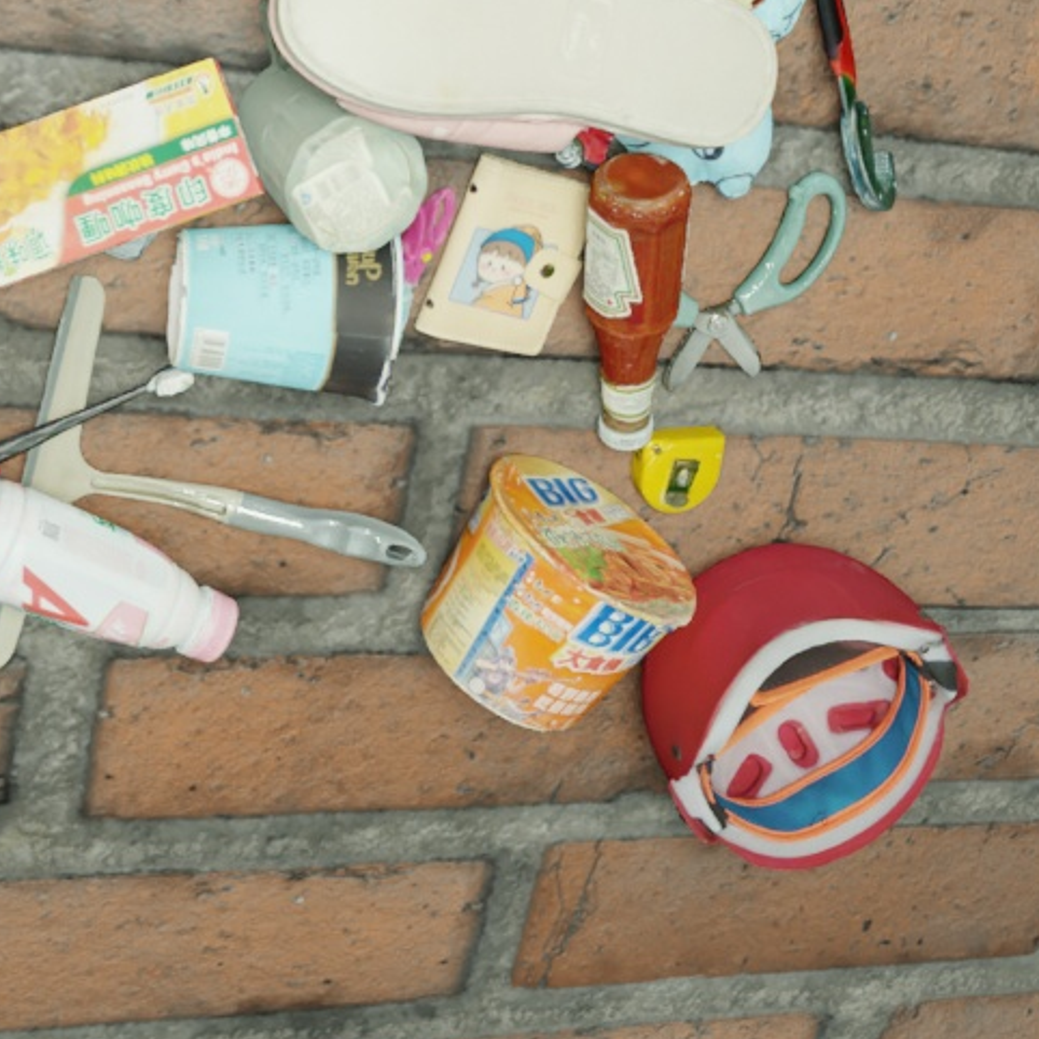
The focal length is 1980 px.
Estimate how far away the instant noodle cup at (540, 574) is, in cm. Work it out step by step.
Edges: (614, 494), (502, 718)
Real size across the view ≈ 15.5 cm
Size in the image = √((614 - 502)² + (718 - 494)²) = 250 px
Distance from the camera = focal length · real size / size in the image = 1980 · 15.5 / 250 = 122.8 cm
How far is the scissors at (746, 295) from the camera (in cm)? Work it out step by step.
Edges: (815, 171), (673, 386)
Real size across the view ≈ 16.0 cm
Size in the image = √((815 - 673)² + (386 - 171)²) = 258 px
Distance from the camera = focal length · real size / size in the image = 1980 · 16.0 / 258 = 122.8 cm
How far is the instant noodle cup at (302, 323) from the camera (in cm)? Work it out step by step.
Edges: (168, 313), (407, 313)
Real size across the view ≈ 13.4 cm
Size in the image = 407 - 168 = 239 px
Distance from the camera = focal length · real size / size in the image = 1980 · 13.4 / 239 = 111.0 cm
